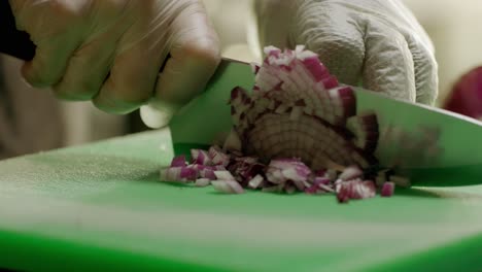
1. What's the distance from my viewpoint to the onion piece at column 355, row 190 in cm?
52.3 cm.
2. From where this photo was taken, how far away is the sliced red onion at column 299, row 112 in cm?
55.0 cm.
3. the depth at the surface at column 62, row 53 in cm?
60.7 cm.
4. what is distance of the surface at column 376, row 41 to the camera
(in cm)
59.0 cm.
5. Need depth of the surface at column 81, row 40 from the camera. (in cm)
60.3 cm.
